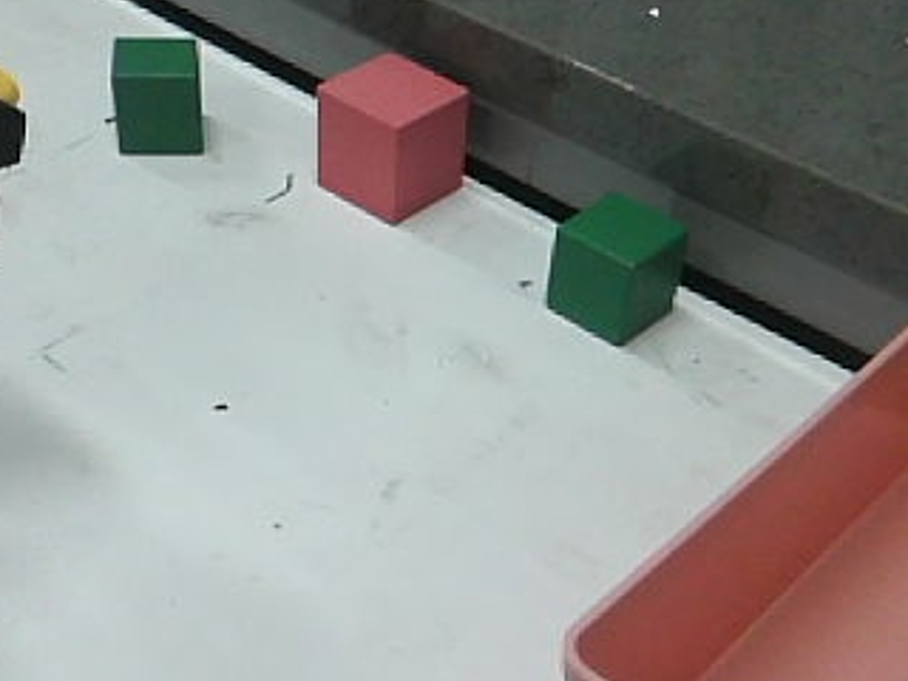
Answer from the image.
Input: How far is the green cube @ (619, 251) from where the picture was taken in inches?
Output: 26.4 inches
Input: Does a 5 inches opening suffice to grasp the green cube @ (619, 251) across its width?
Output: yes
